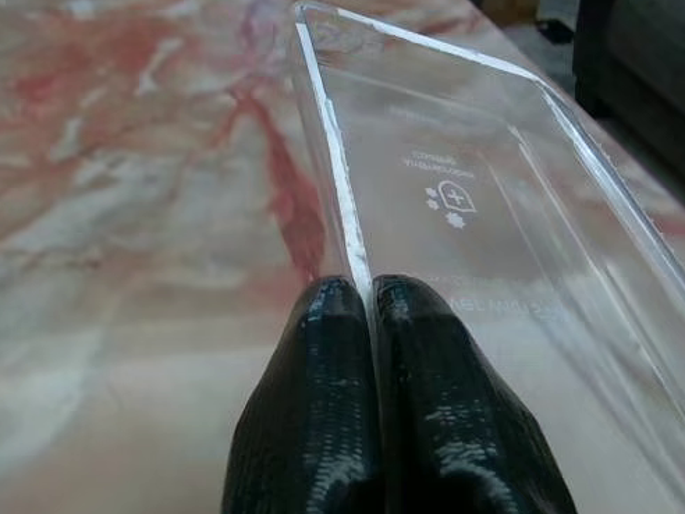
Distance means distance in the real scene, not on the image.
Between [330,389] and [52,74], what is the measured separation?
1.080 ft

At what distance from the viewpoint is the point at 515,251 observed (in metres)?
0.168

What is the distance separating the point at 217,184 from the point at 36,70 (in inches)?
6.95

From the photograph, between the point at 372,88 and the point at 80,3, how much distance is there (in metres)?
0.323

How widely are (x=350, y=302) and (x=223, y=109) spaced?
0.735 ft

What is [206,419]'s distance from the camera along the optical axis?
0.152 meters

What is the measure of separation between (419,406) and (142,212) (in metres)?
0.183

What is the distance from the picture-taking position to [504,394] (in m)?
0.066

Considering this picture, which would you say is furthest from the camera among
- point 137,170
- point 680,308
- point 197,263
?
point 137,170

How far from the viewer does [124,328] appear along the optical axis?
0.580 feet

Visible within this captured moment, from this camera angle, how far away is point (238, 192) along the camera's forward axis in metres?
0.228

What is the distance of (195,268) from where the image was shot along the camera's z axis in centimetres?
19.6

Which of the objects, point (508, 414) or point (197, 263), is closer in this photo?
point (508, 414)

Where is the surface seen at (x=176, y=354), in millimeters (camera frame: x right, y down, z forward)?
(-50, 29, 169)

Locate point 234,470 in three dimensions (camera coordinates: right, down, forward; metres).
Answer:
(-0.013, 0.025, 0.067)

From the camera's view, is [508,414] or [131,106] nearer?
[508,414]

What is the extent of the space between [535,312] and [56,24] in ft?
1.252

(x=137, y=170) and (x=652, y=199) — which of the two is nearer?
(x=652, y=199)

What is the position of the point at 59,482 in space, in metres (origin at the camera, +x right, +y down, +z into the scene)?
(-0.071, 0.057, 0.140)

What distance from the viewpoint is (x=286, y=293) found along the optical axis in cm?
18.6

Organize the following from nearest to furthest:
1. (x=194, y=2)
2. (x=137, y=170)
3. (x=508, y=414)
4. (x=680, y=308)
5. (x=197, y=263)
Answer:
(x=508, y=414), (x=680, y=308), (x=197, y=263), (x=137, y=170), (x=194, y=2)

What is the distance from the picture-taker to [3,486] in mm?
139

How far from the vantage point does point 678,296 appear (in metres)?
0.164
